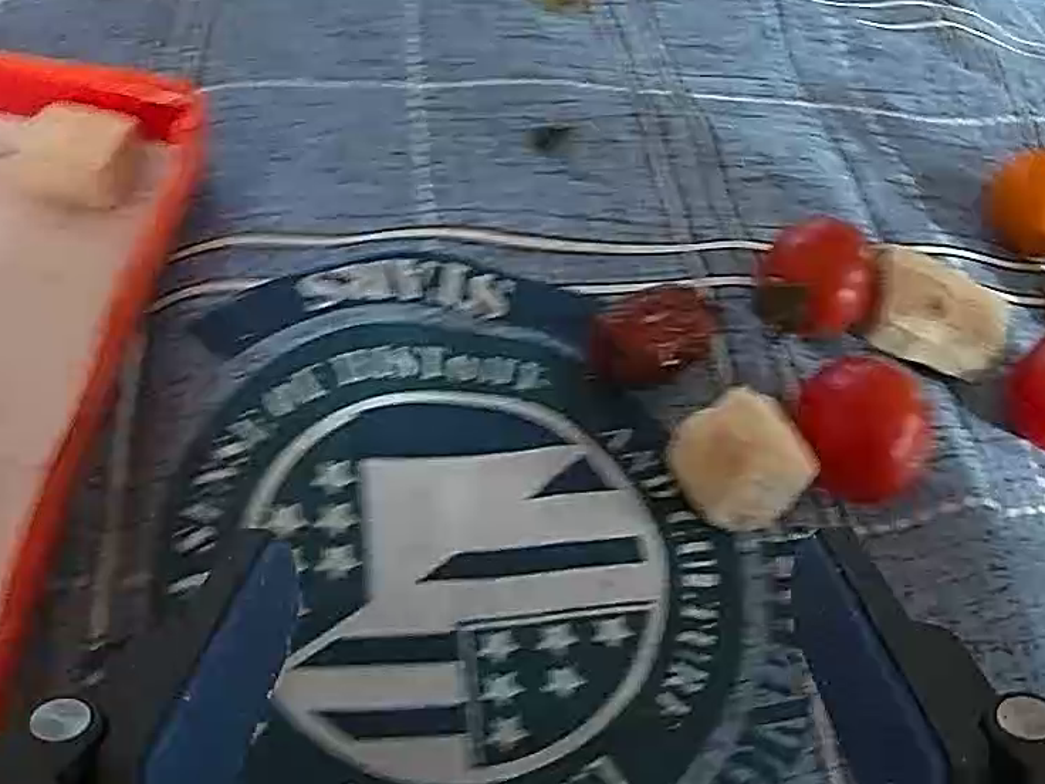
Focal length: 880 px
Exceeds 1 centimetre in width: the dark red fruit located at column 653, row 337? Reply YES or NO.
YES
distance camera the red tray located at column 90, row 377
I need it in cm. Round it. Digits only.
14
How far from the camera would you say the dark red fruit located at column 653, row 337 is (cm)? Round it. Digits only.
19
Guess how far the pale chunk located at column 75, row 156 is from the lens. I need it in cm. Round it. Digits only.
19
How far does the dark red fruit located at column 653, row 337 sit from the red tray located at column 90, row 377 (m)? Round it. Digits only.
0.12
